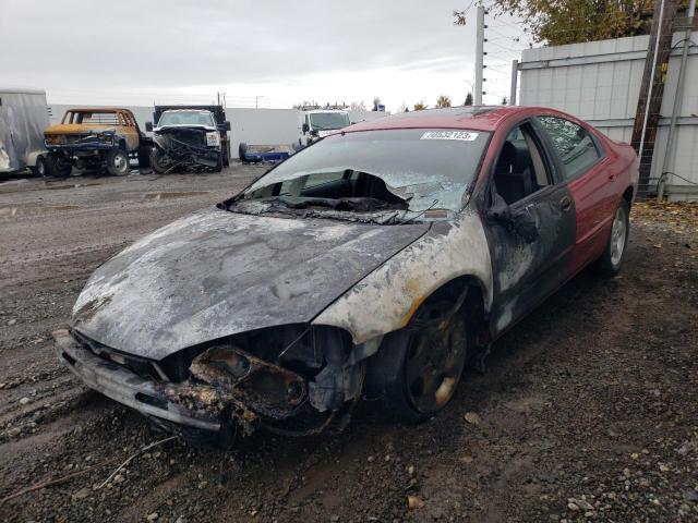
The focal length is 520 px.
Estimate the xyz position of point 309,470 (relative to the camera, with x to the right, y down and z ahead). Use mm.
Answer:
(-171, 899, 2240)

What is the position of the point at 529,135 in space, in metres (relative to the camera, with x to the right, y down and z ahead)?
(1.20, -0.84, 3.46)

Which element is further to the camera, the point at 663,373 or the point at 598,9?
the point at 598,9

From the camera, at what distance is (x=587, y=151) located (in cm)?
396

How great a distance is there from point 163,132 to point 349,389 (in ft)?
48.5

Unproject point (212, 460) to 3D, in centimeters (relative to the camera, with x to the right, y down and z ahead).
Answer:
(-61, 88, 231)

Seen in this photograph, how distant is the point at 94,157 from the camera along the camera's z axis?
15.0 meters

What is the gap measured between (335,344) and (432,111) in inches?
92.2

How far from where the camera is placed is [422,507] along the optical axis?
202 centimetres

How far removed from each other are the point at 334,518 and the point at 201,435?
0.60 metres

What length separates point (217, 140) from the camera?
15.7m

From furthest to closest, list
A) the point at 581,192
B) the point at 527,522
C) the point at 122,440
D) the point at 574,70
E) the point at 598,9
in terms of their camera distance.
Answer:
the point at 598,9, the point at 574,70, the point at 581,192, the point at 122,440, the point at 527,522

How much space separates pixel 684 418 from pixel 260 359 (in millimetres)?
2046

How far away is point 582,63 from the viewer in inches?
329

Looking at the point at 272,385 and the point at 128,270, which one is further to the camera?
the point at 128,270

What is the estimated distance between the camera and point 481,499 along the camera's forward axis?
205 centimetres

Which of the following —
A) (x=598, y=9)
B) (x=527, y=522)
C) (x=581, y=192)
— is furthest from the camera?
(x=598, y=9)

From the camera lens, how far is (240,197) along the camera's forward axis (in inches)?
140

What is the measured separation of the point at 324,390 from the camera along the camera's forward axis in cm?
203

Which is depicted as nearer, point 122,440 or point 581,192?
point 122,440

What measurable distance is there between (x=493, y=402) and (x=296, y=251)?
1.30m

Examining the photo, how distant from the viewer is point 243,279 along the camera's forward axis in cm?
224

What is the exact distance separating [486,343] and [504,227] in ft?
2.09
